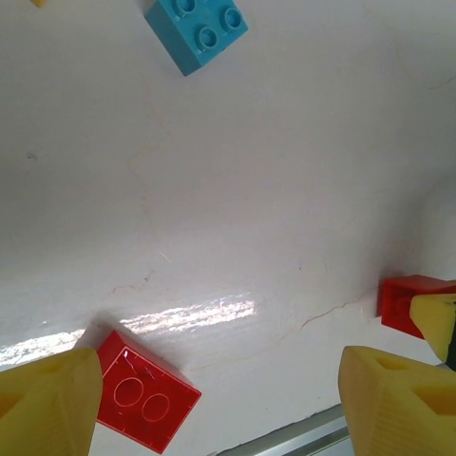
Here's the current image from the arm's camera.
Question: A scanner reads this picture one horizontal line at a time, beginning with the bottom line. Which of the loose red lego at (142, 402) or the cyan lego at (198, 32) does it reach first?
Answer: the loose red lego

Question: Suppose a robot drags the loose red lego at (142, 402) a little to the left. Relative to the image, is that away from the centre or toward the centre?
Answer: away from the centre

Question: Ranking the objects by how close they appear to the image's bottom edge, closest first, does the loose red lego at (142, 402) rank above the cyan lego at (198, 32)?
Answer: yes

